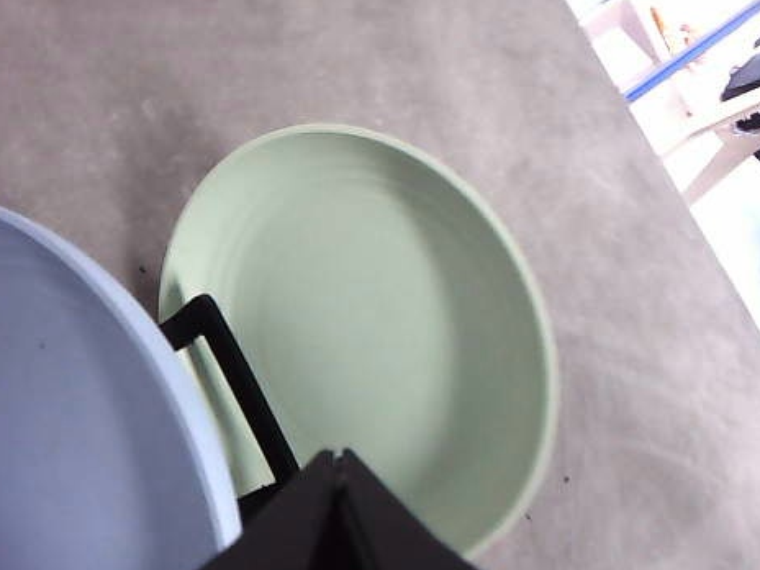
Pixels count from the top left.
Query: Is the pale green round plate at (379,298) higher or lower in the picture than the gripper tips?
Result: higher
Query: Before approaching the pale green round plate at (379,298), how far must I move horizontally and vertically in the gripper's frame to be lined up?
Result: 1.8 cm right, then 3.3 cm down
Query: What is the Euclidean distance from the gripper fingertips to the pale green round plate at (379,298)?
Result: ~20.7 cm
